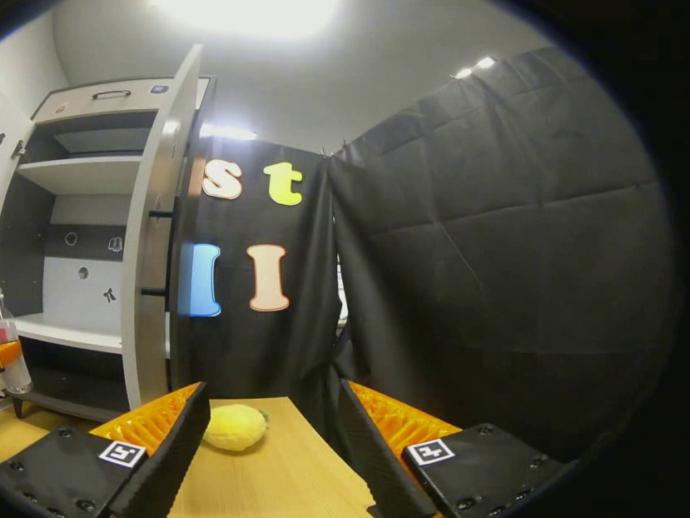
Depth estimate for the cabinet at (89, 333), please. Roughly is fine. 38 cm
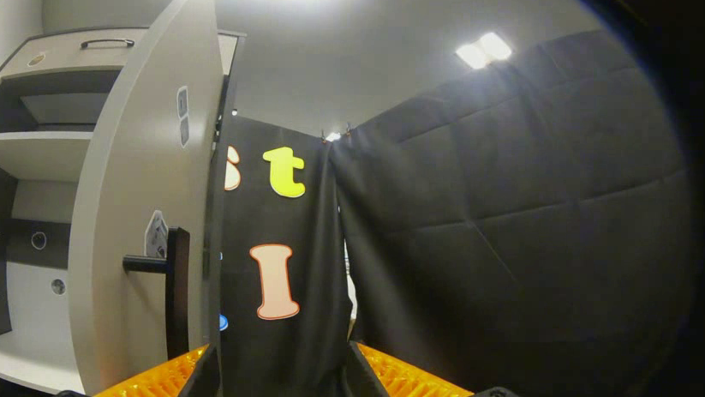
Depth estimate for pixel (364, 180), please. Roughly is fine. 111 cm
